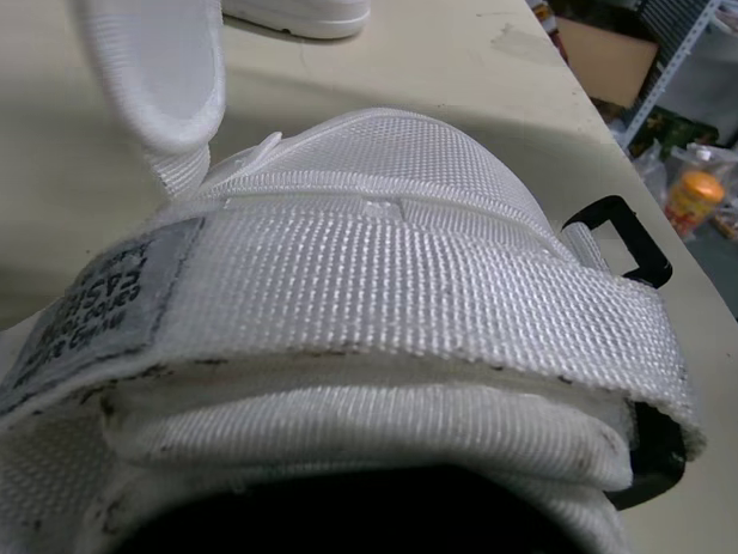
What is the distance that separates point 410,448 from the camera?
52 mm

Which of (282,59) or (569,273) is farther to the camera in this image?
(282,59)

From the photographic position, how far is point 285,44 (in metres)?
0.232

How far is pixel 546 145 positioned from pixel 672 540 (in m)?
0.182

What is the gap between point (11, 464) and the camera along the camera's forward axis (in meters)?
0.068

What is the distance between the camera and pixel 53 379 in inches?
2.38

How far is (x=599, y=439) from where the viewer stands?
5.4 centimetres

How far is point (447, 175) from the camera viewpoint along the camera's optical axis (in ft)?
0.273

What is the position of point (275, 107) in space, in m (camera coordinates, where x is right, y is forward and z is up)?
(-0.038, 0.190, 0.069)

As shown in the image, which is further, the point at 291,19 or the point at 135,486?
the point at 291,19

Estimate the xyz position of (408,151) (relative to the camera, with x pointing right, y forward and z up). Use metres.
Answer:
(0.007, 0.088, 0.024)

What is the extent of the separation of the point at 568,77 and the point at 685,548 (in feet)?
0.951

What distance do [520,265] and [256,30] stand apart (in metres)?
0.222

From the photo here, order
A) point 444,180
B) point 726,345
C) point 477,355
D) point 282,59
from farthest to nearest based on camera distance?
point 282,59, point 726,345, point 444,180, point 477,355

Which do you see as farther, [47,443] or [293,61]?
[293,61]

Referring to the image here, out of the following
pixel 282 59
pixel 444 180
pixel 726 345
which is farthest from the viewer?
pixel 282 59

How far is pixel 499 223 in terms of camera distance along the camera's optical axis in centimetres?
7.6

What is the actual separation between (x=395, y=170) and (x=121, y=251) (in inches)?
1.81

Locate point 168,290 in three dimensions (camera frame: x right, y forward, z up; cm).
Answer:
(-2.6, 6.1, -0.2)

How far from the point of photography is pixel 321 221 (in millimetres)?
63

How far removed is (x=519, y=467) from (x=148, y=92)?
0.258 feet

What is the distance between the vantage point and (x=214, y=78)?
0.315ft
